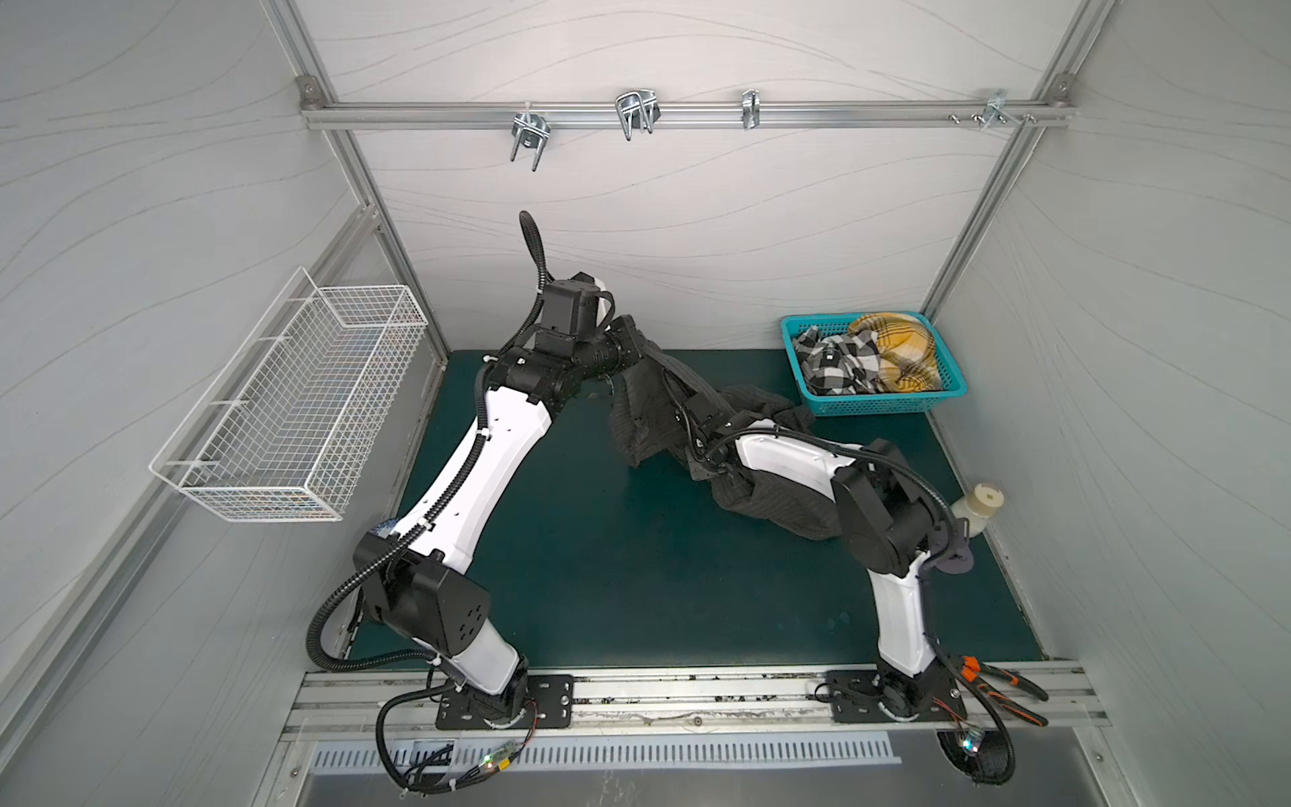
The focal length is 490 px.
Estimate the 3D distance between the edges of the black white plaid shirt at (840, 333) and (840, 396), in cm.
16.9
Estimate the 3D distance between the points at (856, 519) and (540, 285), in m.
0.440
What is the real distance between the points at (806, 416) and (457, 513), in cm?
78.5
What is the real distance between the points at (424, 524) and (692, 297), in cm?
88.5
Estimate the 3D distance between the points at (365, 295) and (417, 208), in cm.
30.3
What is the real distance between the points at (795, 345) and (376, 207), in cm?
92.2
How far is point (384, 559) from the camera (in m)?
0.409
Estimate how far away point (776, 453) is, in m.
0.644
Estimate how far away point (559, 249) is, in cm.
104.4
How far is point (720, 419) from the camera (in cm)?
79.0
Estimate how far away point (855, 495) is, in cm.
53.3
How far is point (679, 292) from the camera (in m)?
1.170
